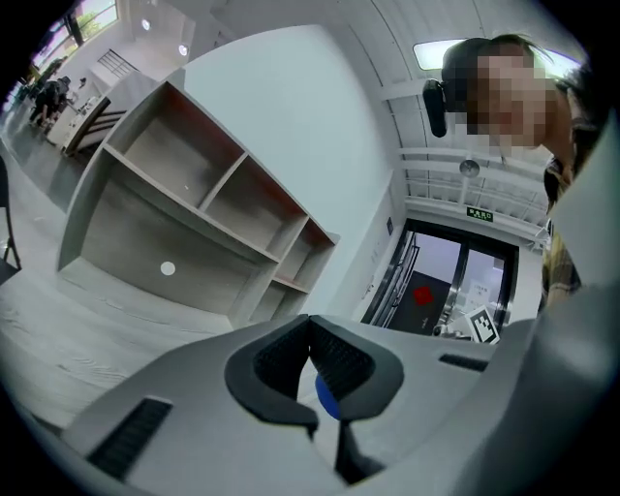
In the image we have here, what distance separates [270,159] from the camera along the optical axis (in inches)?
21.15

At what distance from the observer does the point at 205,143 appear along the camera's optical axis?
358 millimetres

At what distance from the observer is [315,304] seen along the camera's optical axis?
101.0 centimetres

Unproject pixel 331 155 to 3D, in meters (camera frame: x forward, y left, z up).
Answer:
(0.755, -0.127, 0.533)

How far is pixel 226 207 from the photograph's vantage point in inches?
18.64

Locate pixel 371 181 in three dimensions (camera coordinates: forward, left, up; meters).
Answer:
(1.128, -0.525, 0.565)

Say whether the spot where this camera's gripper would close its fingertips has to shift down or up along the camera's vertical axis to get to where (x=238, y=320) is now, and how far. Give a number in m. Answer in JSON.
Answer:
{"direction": "down", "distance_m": 0.233}

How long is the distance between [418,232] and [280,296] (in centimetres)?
267.5

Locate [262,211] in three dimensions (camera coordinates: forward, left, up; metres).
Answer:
(0.571, 0.195, 0.148)

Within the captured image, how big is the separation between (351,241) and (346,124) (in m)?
0.835

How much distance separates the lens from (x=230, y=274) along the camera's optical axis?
0.544 metres

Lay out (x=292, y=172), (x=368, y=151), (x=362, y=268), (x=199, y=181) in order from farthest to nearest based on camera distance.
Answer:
(x=362, y=268), (x=368, y=151), (x=292, y=172), (x=199, y=181)

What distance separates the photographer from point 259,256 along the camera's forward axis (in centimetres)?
59.9

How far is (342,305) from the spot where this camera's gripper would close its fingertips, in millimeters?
1411

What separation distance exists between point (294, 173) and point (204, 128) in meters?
0.412

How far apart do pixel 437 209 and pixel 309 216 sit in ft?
7.709

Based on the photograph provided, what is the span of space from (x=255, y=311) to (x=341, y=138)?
1.104 m

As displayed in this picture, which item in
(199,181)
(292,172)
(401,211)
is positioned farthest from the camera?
(401,211)

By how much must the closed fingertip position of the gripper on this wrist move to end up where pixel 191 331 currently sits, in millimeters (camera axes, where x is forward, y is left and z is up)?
(234, 376, -208)

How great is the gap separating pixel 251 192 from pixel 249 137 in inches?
8.50

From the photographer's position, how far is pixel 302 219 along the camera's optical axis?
0.574 m

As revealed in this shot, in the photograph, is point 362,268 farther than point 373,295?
No

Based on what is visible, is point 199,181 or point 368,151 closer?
point 199,181

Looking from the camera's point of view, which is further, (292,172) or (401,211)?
(401,211)

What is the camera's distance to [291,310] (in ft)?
2.352

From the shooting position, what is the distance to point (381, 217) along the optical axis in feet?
4.917

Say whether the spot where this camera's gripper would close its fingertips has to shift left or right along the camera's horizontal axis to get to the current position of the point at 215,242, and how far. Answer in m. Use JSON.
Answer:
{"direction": "left", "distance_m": 0.348}
